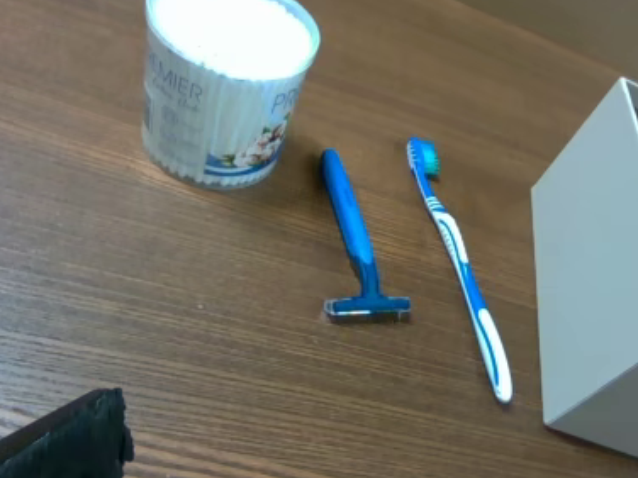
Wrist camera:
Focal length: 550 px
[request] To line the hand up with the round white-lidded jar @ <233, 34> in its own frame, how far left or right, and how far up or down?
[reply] 7.4 centimetres left and 3.9 centimetres up
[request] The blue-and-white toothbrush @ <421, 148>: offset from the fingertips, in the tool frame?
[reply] 1.7 centimetres right, 4.4 centimetres down and 28.1 centimetres forward
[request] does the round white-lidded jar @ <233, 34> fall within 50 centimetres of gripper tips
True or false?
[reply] true
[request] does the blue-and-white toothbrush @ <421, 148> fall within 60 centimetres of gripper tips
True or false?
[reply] true
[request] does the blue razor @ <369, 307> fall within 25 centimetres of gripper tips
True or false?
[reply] true
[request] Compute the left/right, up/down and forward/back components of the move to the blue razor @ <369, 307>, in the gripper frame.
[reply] 1.3 centimetres left, 8.2 centimetres down and 15.2 centimetres forward
